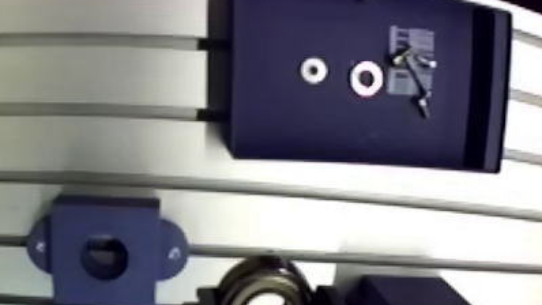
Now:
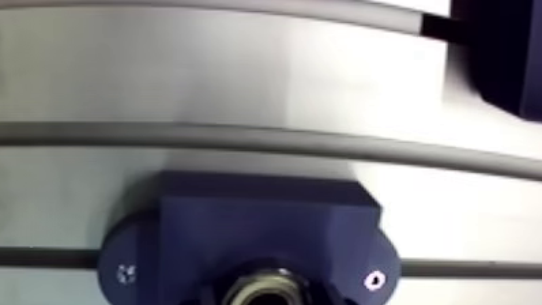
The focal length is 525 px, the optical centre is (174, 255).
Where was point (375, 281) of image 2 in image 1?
[174, 254]
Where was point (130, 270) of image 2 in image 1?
[41, 244]
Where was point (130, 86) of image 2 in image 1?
[42, 153]
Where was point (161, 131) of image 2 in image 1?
[59, 175]
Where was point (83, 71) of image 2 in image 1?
[20, 146]
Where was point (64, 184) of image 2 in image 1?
[12, 201]
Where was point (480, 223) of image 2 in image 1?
[246, 223]
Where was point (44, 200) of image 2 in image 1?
[2, 209]
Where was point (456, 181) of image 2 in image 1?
[223, 198]
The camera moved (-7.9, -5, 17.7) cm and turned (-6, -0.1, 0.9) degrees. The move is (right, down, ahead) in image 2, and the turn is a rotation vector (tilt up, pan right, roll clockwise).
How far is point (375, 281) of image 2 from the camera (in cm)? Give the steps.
Match in image 1: (174, 254)
Lens distortion: too large to triangulate
Depth ≈ 19.9 cm
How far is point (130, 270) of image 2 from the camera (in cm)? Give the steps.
Match in image 1: (41, 244)
Lens distortion: small
Without the rotation = (41, 244) rotated by (6, 0.1, -0.9) degrees = (40, 191)
Shift in x = 40 - 130 = -90 px
Pixels from centre = 40 - 174 = -134 px
Depth = (focal length * move right - pixels from centre * move ahead) / shift = (525 * (-7.9) - (-134) * 17.7) / (-90) = (-4147.5 - (-2371.8)) / (-90) = -1775.7 / (-90) = 19.7 cm
